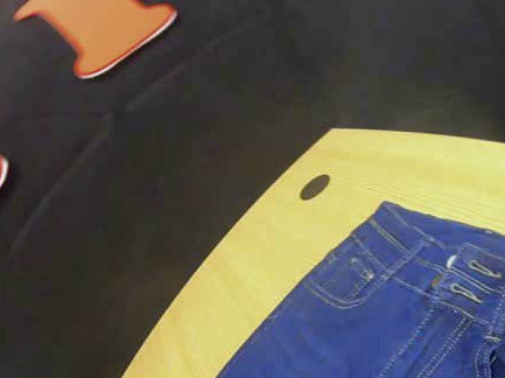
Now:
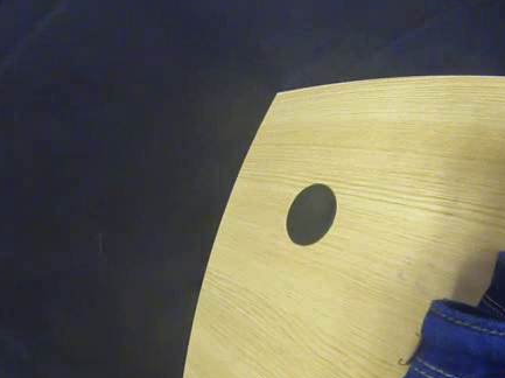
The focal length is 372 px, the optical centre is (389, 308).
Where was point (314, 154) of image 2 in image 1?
[338, 162]
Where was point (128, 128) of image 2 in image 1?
[246, 112]
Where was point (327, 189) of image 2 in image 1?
[329, 177]
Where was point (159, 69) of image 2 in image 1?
[274, 87]
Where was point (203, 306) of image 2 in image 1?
[232, 231]
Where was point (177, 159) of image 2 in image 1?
[262, 140]
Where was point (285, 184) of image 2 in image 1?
[308, 173]
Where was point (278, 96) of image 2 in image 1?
[331, 130]
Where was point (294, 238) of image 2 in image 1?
[301, 197]
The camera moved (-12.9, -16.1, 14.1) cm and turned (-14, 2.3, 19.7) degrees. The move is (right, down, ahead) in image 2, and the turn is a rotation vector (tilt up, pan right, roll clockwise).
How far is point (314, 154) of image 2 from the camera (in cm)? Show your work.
In image 1: (338, 162)
Lens distortion: too large to triangulate
Estimated depth ~ 27.3 cm
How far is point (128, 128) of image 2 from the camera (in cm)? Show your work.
In image 1: (246, 112)
Lens distortion: too large to triangulate
Estimated depth ~ 19.7 cm
